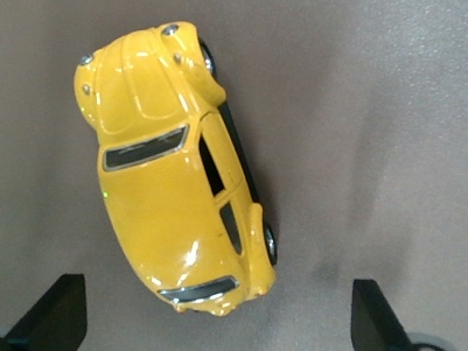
Looking at the image, how far left or right of the fingertips is the yellow beetle car at (176, 169) (m)? 0.011 metres left
In this wrist-cam shot, should you move up or down to point straight at the yellow beetle car at (176, 169)? up
